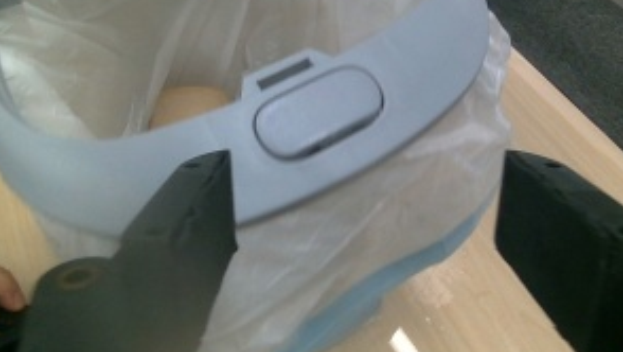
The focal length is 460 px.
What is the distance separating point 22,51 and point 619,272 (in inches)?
8.57

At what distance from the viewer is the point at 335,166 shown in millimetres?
135

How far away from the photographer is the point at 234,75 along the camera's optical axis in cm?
33.5

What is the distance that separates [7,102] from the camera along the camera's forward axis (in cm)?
15.1

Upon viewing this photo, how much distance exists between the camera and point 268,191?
0.131 m

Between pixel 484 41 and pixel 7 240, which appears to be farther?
pixel 7 240

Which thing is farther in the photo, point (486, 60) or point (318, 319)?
point (318, 319)

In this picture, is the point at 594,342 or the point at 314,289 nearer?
the point at 594,342

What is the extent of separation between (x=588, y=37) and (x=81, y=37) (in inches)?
58.54

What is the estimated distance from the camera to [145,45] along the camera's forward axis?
0.920ft

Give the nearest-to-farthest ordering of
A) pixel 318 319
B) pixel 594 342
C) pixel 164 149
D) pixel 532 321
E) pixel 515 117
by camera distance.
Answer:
pixel 594 342 < pixel 164 149 < pixel 318 319 < pixel 532 321 < pixel 515 117

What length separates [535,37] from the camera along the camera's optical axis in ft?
4.381

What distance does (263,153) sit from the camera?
0.439ft

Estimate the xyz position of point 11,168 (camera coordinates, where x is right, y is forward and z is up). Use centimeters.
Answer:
(-8.9, 13.9, 0.2)

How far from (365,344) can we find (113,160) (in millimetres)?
266

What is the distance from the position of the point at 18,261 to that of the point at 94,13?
249 mm

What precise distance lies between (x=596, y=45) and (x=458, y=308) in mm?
1302

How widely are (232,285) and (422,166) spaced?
0.241 ft

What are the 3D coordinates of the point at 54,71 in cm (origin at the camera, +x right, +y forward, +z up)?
(-12.3, 22.1, 5.0)

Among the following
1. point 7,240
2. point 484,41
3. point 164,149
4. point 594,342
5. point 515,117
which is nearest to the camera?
point 594,342

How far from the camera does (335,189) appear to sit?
0.457 ft

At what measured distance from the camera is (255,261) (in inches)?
5.59

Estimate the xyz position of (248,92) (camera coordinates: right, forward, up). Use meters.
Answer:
(-0.020, 0.146, 0.027)
